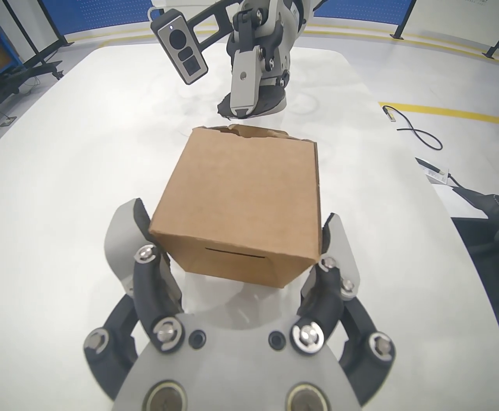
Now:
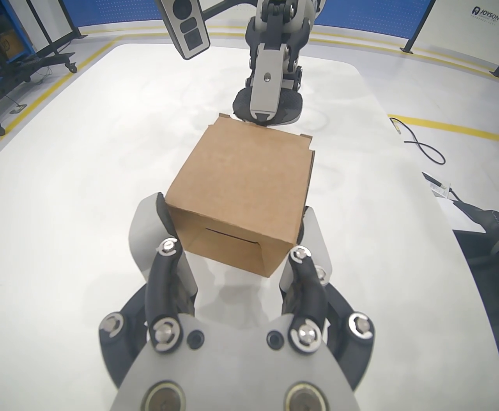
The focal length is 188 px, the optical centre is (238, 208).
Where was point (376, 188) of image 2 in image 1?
[367, 182]
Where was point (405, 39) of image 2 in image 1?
[395, 26]
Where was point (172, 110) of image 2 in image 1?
[148, 112]
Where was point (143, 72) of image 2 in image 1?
[119, 75]
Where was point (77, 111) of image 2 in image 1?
[51, 121]
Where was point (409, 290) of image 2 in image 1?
[407, 293]
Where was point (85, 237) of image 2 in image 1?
[53, 256]
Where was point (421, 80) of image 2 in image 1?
[413, 66]
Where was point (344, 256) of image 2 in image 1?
hidden
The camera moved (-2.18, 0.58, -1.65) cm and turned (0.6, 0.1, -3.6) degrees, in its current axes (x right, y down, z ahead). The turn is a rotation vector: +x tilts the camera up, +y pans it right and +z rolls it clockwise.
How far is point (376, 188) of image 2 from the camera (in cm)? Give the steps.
Match in image 1: (367, 182)
Lens distortion: small
Corrected for the turn = (367, 182) rotated by (-0.6, -0.1, 3.6) degrees = (368, 192)
Disparity in x = 368 - 376 = -8 px, too small to triangulate
Depth ≈ 22.7 cm
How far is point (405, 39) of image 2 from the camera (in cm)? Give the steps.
Match in image 1: (395, 26)
Lens distortion: too large to triangulate
Depth ≈ 208.0 cm
